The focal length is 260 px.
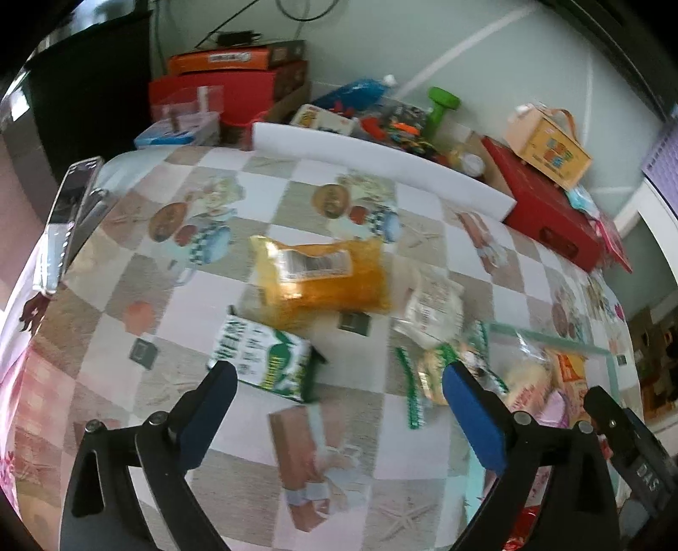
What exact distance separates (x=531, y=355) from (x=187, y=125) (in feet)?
1.895

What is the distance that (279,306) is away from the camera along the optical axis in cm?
18.2

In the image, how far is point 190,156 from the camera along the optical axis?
0.877 ft

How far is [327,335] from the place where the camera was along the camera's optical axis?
20.2cm

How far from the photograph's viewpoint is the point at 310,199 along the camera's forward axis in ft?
0.866

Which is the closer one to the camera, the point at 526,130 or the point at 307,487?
the point at 307,487

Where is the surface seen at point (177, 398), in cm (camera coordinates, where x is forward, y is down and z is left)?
(15.1, 7.7, 11.6)

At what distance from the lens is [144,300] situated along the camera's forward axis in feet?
0.587

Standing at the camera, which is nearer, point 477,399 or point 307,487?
point 477,399

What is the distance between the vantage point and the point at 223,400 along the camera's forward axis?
0.293 feet

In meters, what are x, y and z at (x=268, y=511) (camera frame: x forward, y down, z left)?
(0.125, 0.149, 0.047)

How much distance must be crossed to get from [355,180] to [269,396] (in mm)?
251

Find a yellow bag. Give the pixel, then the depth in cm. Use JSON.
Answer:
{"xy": [322, 279], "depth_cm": 17.2}

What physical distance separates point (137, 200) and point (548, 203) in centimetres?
65.2

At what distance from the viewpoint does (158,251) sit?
202mm

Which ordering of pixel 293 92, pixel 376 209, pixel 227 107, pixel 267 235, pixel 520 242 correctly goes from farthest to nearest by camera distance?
pixel 293 92
pixel 227 107
pixel 520 242
pixel 376 209
pixel 267 235

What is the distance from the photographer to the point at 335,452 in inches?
6.18

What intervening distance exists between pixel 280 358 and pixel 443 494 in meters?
0.167

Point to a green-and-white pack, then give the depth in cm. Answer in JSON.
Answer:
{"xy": [267, 360], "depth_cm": 15.7}
